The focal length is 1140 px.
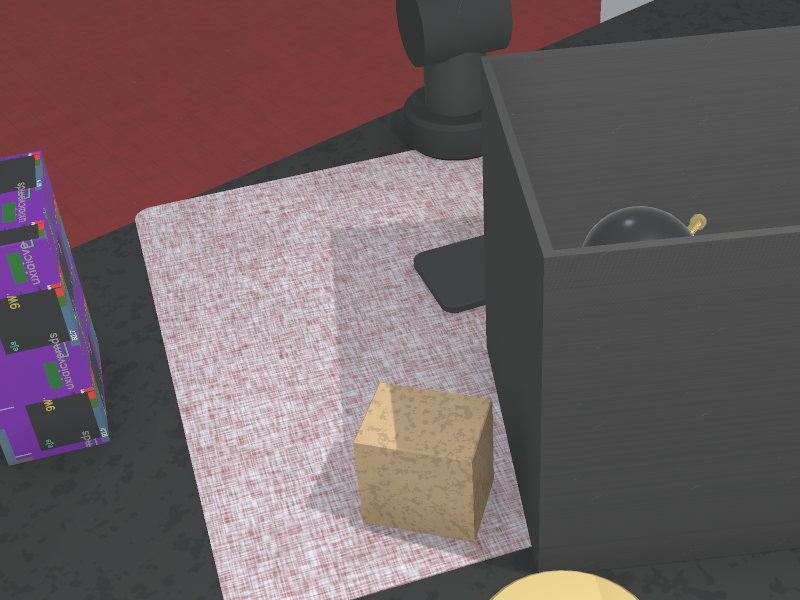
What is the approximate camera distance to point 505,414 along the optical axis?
716 mm

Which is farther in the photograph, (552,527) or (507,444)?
(507,444)

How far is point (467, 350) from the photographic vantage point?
2.591 ft

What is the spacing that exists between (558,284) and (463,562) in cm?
21.0

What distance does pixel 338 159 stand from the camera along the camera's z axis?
1.005m

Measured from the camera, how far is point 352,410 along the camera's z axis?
750 millimetres

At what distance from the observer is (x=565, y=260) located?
1.644ft

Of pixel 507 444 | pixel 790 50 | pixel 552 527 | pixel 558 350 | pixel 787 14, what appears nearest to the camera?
pixel 558 350

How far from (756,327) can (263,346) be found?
14.97 inches

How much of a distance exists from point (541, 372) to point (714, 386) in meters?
0.088

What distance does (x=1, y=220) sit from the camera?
65.8 centimetres

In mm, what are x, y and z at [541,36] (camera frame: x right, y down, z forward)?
(319, -595, 2567)

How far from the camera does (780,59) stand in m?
0.669

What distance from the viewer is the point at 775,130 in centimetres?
69.8

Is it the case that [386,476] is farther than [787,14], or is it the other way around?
[787,14]

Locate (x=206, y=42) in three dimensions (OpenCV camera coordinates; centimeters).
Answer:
(-45.1, -60.1, 265.4)

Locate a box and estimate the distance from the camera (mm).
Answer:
[425, 461], 624 mm

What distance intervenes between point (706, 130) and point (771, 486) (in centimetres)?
22.2
